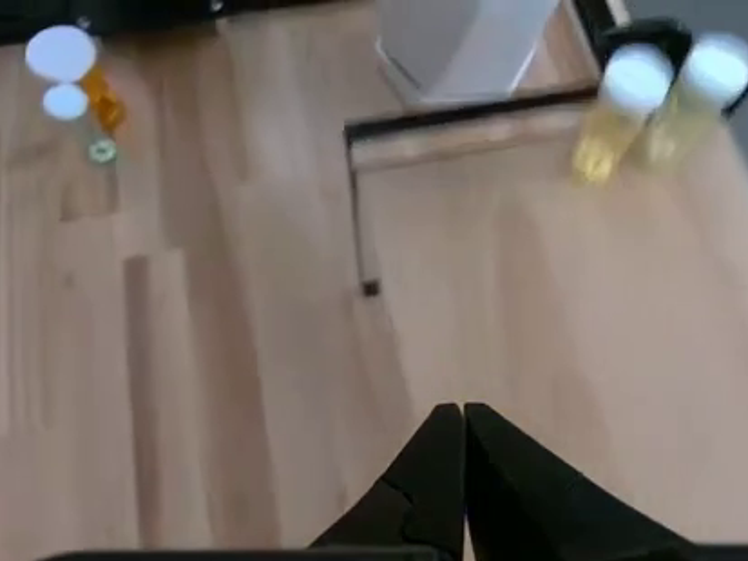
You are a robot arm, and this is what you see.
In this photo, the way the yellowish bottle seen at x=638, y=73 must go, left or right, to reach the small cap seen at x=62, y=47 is left.
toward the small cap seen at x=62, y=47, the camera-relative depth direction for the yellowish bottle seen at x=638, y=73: farther
